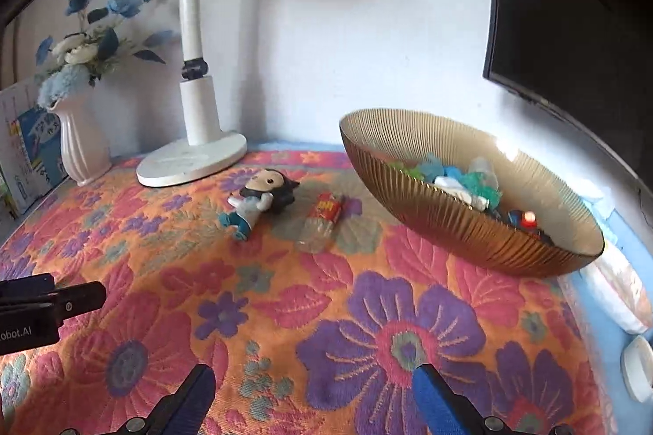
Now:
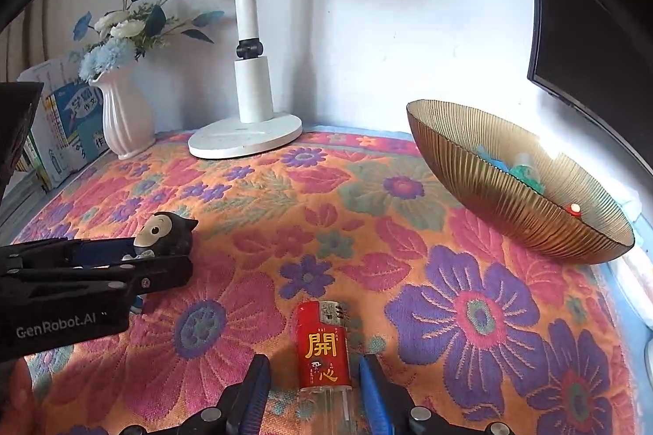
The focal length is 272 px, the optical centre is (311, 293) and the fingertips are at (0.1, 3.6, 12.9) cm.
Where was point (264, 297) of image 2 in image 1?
[181, 337]
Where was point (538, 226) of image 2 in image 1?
[478, 244]
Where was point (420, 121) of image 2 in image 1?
[349, 138]
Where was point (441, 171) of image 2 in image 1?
[374, 188]
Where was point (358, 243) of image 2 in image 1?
[278, 275]
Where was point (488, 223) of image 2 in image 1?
[431, 240]
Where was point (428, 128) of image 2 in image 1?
[356, 145]
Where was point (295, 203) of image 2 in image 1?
[223, 234]
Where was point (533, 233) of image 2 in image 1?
[474, 250]
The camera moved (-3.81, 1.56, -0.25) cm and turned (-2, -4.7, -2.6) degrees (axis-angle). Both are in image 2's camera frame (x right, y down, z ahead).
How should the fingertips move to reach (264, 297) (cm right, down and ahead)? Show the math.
Match in image 1: (181, 337)
Lens distortion: too large to triangulate
Depth by eye ≈ 15.2 cm
Right of the camera = (x - centre x) * depth / focal length = (264 - 311) * 15.2 / 272 = -2.6 cm
Down from the camera = (y - centre y) * depth / focal length = (297 - 293) * 15.2 / 272 = 0.2 cm
From the fingertips = (right, down, depth) - fingertips = (-2.6, 0.2, 15.2) - (0.1, 3.6, 12.9) = (-2.7, -3.4, 2.3) cm
Between the fingers? no
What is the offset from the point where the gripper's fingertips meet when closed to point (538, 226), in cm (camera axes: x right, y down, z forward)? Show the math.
Match in image 1: (478, 244)
Lens distortion: too large to triangulate
Depth by eye ≈ 12.6 cm
Right of the camera ≈ 14.8 cm
Down from the camera ≈ -4.3 cm
From the fingertips = (right, down, depth) - fingertips = (14.8, -4.3, 12.6) - (0.1, 3.6, 12.9) = (14.7, -7.9, -0.3) cm
Between the fingers? no
